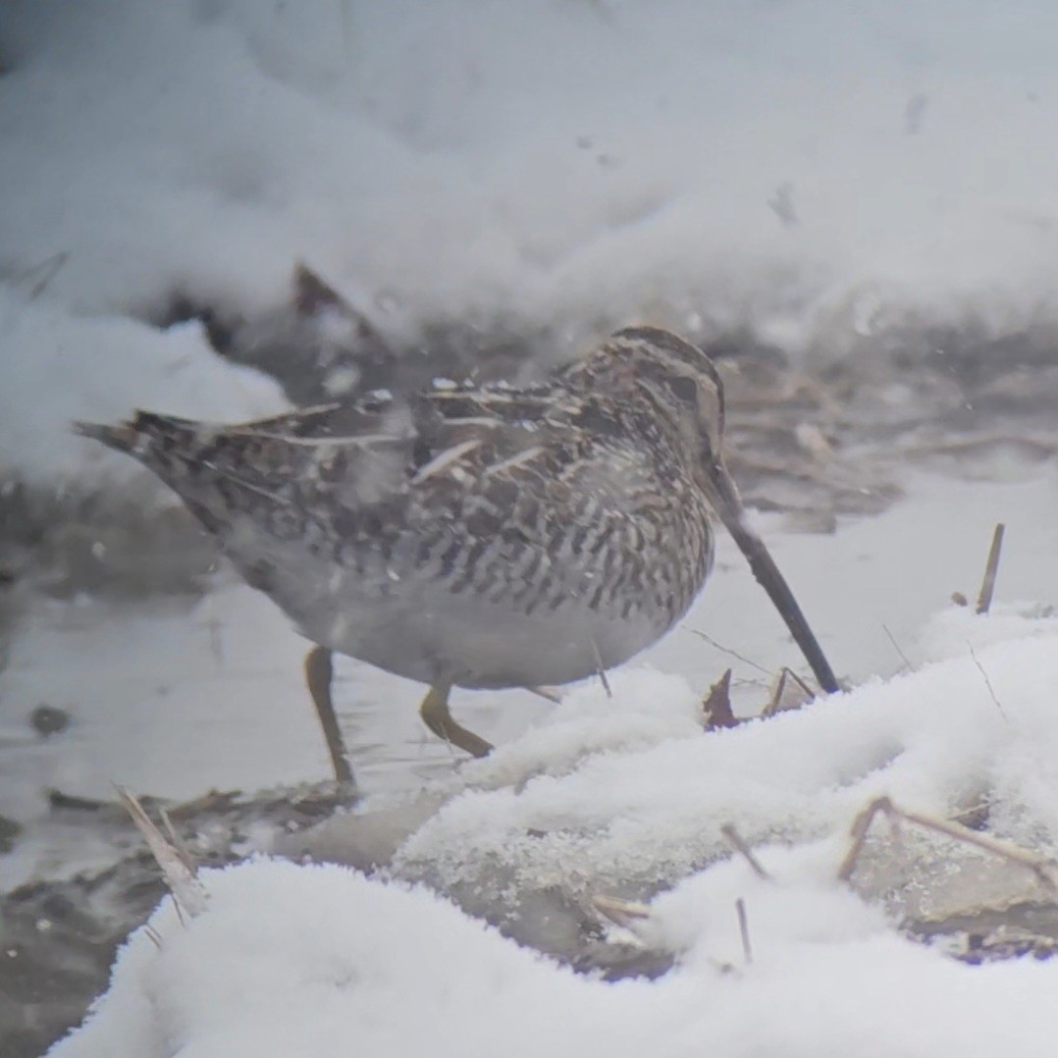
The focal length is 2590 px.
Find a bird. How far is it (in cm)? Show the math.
Location: (476, 521)
Edge pixels: (79, 432), (741, 516)
Apparent size = sqrt((741 - 79)^2 + (516 - 432)^2) = 667 px
Physical size ≈ 17.8 cm
Distance = focal length * physical size / apparent size = 2590 * 17.8 / 667 = 69.1 cm
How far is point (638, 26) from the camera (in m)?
0.743
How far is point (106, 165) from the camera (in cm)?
69.7
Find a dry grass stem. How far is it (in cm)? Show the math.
Location: (167, 859)
Edge pixels: (120, 786), (200, 912)
Apparent size = sqrt((200 - 120)^2 + (912 - 786)^2) = 149 px
Physical size ≈ 3.1 cm
Distance = focal length * physical size / apparent size = 2590 * 3.1 / 149 = 53.9 cm
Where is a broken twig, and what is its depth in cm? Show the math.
Location: (990, 569)
Edge pixels: (981, 612), (1001, 521)
Apparent size = sqrt((1001 - 981)^2 + (612 - 521)^2) = 93 px
Physical size ≈ 2.5 cm
Distance = focal length * physical size / apparent size = 2590 * 2.5 / 93 = 69.6 cm
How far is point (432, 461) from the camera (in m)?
0.686
